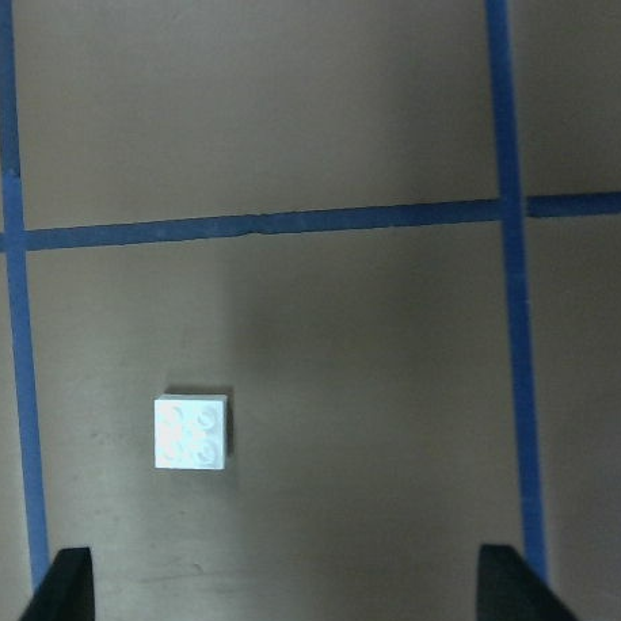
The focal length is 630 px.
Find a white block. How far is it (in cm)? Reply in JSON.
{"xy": [189, 421], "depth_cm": 28.9}
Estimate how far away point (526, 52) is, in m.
0.296
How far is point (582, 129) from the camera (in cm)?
29.5
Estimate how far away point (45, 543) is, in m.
0.318
